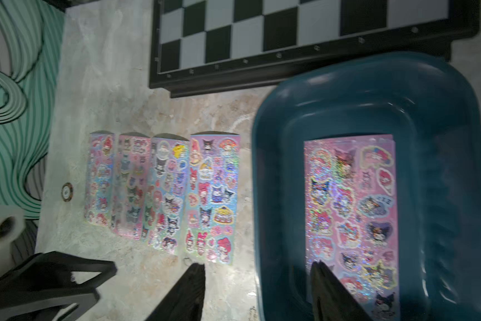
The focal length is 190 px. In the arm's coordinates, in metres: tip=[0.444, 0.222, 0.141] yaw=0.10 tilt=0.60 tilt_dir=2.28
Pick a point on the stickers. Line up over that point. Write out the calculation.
Stickers: at (352, 213)
Spot straight below the gripper: (297, 212)
Error right in the image ≈ 0.060 m
Error up in the image ≈ 0.004 m
Image right, in the arm's axes = (cos(yaw), sin(yaw)) = (cos(0.10), sin(0.10)) = (0.995, 0.100)
Image up, in the arm's axes = (-sin(yaw), cos(yaw)) = (-0.100, 0.995)
Move = error right * image right + error up * image up = 0.060 * (0.995, 0.100) + 0.004 * (-0.100, 0.995) = (0.059, 0.010) m
Goal = tip + move = (0.444, 0.222) + (0.059, 0.010) = (0.503, 0.232) m
Length of the move = sqrt(0.059^2 + 0.010^2) = 0.060 m
Lined up before the move (within 0.02 m)? 0.060 >= 0.02, so no
